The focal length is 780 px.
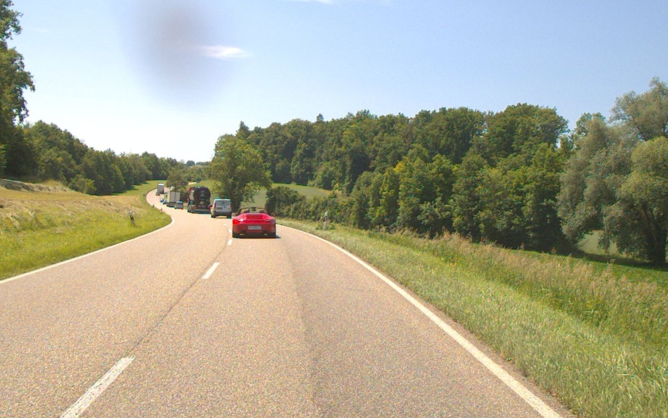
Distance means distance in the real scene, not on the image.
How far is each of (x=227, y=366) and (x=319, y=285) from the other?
7.12m

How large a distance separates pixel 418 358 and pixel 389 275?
8.66 metres

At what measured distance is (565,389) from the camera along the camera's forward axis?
623cm

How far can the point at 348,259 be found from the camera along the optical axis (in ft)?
68.0

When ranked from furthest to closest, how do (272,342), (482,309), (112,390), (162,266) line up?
(162,266) > (482,309) > (272,342) > (112,390)

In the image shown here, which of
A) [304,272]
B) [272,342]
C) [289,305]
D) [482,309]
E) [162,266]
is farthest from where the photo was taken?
[162,266]

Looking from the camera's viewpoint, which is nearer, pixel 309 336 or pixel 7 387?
pixel 7 387

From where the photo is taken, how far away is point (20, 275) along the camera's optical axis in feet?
52.7

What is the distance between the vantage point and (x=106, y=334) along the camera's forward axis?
28.7ft

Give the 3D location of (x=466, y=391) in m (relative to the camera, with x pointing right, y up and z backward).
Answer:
(1.08, -1.41, -6.38)

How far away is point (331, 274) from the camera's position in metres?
16.4

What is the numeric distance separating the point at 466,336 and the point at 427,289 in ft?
12.4

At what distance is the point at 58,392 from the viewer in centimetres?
617

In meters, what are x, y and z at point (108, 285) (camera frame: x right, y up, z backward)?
(-4.08, -1.33, -14.00)

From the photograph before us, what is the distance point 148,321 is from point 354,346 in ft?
9.97

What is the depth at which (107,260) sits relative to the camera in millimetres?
19773

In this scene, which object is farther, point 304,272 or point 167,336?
point 304,272

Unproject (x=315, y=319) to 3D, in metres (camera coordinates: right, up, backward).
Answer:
(-0.24, -1.36, -10.08)

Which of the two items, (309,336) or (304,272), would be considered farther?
(304,272)

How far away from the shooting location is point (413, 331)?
30.1 feet

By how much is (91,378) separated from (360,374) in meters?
2.32

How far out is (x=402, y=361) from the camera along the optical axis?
752 cm

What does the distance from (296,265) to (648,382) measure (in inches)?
516
